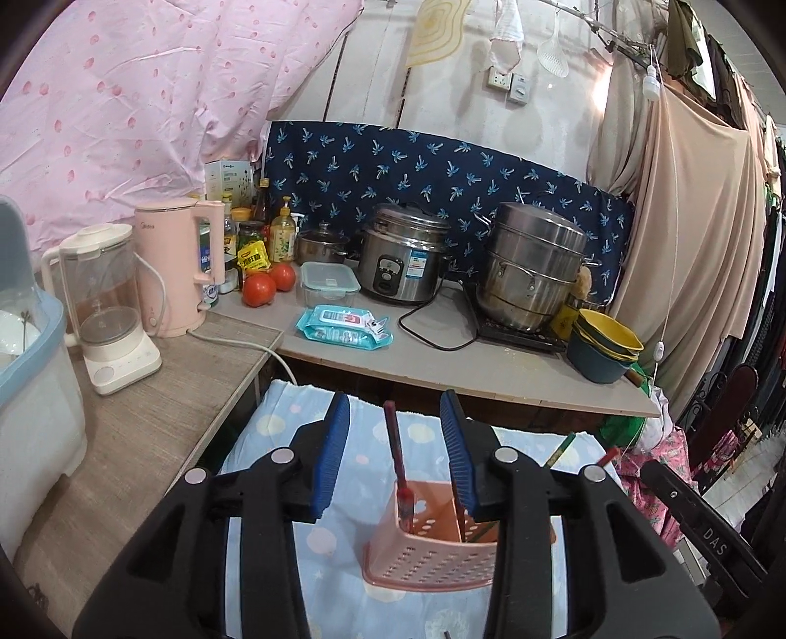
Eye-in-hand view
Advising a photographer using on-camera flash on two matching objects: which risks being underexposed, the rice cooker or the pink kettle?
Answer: the rice cooker
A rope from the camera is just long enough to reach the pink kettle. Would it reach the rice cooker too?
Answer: no
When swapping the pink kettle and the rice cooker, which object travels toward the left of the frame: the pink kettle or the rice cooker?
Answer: the rice cooker
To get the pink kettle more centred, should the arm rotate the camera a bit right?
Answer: no
